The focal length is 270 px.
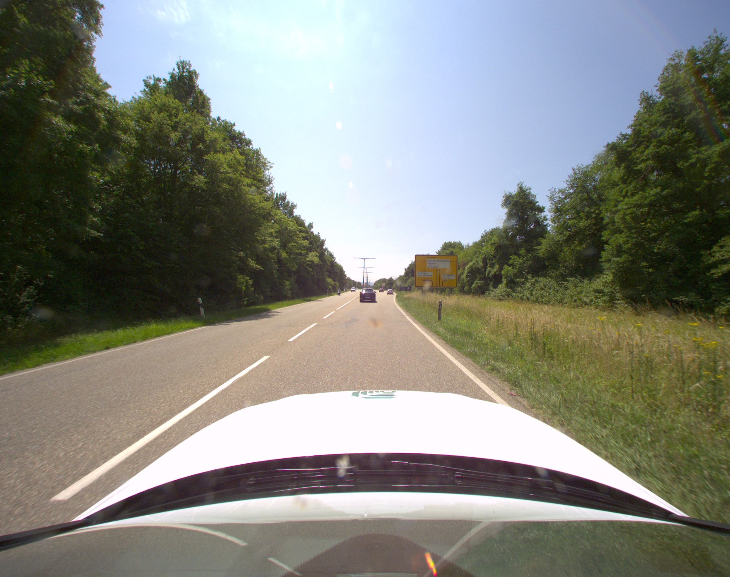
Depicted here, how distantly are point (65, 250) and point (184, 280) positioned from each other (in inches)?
342

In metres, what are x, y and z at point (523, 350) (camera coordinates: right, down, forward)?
(3.42, 1.40, 6.10)

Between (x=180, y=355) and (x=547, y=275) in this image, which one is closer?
(x=180, y=355)

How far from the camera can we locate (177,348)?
7251 mm

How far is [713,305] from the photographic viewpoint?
13828mm

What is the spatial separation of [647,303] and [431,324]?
52.5 ft

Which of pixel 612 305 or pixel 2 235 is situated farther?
pixel 612 305

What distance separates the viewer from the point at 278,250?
112ft

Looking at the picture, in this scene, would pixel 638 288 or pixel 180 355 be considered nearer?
pixel 180 355

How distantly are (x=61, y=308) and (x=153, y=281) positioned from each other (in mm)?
3621

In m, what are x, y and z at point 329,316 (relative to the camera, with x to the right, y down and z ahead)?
(-2.18, 1.60, 14.81)

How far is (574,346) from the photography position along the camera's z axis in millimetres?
5039

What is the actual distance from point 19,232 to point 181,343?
5354 mm

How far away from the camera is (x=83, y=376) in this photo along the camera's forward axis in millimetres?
5032

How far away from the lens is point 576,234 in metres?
27.1

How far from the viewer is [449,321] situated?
12.2 metres

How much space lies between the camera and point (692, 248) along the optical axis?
593 inches

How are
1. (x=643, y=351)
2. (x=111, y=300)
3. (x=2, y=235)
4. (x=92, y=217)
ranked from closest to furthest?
(x=643, y=351)
(x=2, y=235)
(x=92, y=217)
(x=111, y=300)

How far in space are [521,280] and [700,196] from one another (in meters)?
17.3

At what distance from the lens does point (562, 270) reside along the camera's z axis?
29.4 meters

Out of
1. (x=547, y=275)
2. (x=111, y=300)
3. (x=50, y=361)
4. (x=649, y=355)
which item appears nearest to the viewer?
(x=649, y=355)

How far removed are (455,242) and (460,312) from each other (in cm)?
6291

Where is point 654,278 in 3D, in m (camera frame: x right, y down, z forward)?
(17.03, -0.51, 16.39)
